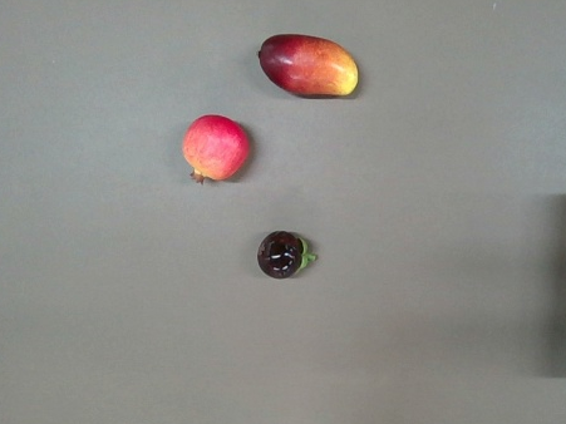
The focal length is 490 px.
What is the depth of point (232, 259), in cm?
67.1
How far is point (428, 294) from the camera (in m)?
0.66
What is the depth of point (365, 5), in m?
0.60
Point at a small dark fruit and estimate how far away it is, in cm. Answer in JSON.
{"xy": [283, 255], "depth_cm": 61.5}
